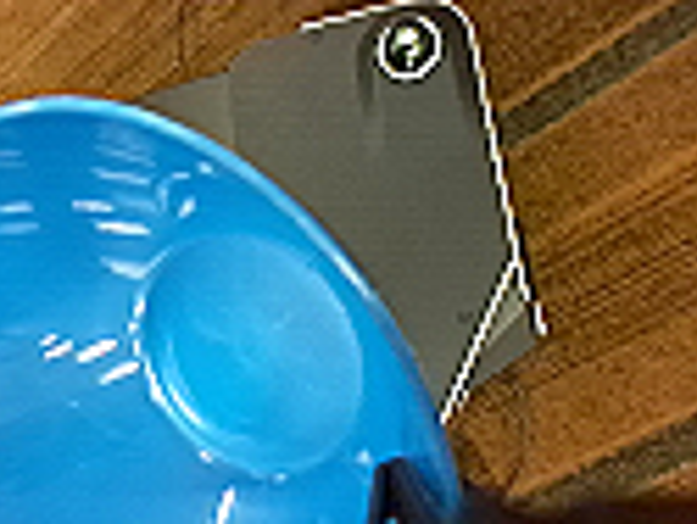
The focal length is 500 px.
**At what distance from the camera does the bright blue bowl seen at (136,337) appear (m)?**
About 0.185 meters

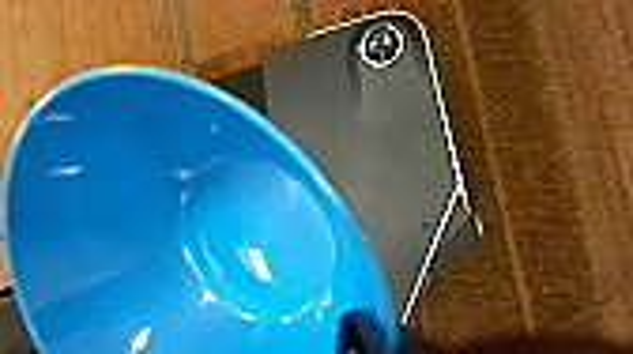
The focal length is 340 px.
**At what distance from the camera does the bright blue bowl seen at (190,216) appear (m)?**
About 0.179 meters

